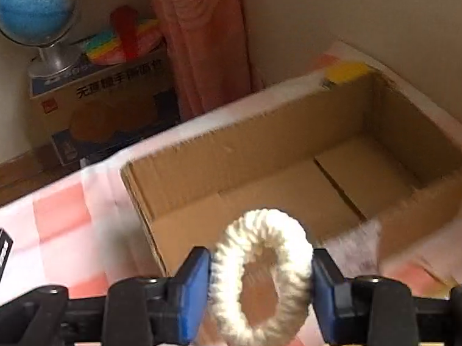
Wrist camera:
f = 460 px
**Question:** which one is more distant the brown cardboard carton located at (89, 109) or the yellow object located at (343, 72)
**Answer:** the brown cardboard carton

